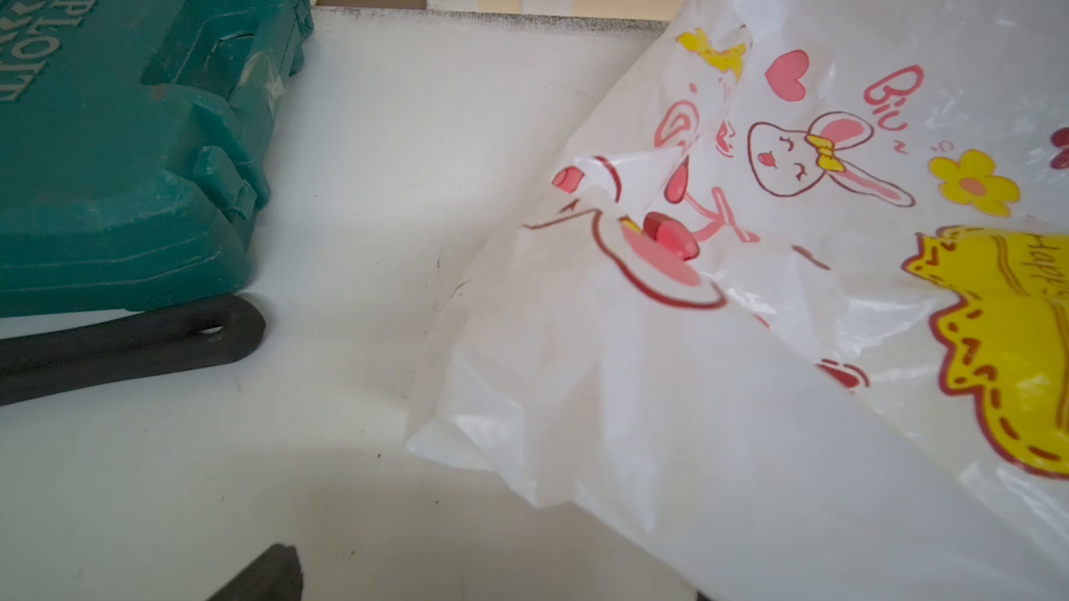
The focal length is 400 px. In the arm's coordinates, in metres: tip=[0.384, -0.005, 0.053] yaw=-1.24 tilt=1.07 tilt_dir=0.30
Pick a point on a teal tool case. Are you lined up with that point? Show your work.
Teal tool case: pixel (101, 91)
Spot straight below the gripper: (493, 581)
Offset right in the image ≈ -0.161 m
Offset up in the image ≈ 0.157 m
Image right, in the arm's axes = (cos(yaw), sin(yaw)) = (cos(-1.24), sin(-1.24)) = (0.325, -0.946)
Image up, in the arm's axes = (-sin(yaw), cos(yaw)) = (0.946, 0.325)
Move = offset right × image right + offset up × image up = -0.161 × (0.325, -0.946) + 0.157 × (0.946, 0.325) = (0.096, 0.203) m
New position = tip + move = (0.384, -0.005) + (0.096, 0.203) = (0.480, 0.198) m
Distance to move = √(0.096² + 0.203²) = 0.225 m
Lined up (within 0.02 m)? 0.225 ≥ 0.02, so no
